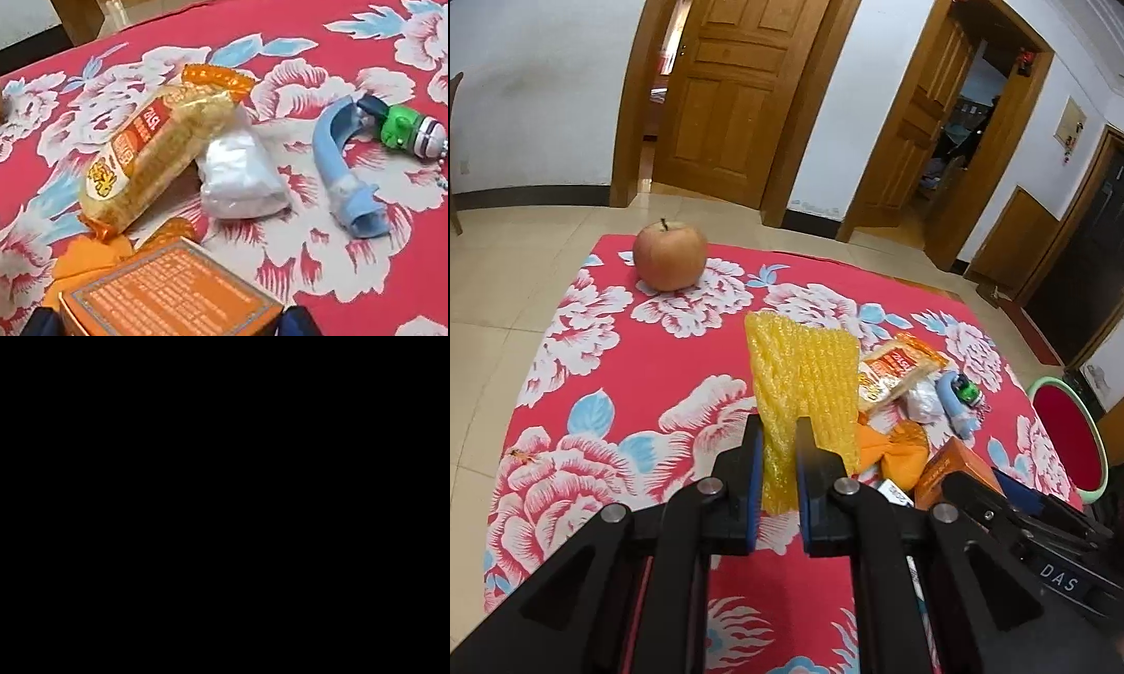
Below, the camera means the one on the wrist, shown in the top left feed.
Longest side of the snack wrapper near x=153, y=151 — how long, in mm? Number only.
97

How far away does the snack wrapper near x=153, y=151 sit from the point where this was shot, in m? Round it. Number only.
0.19

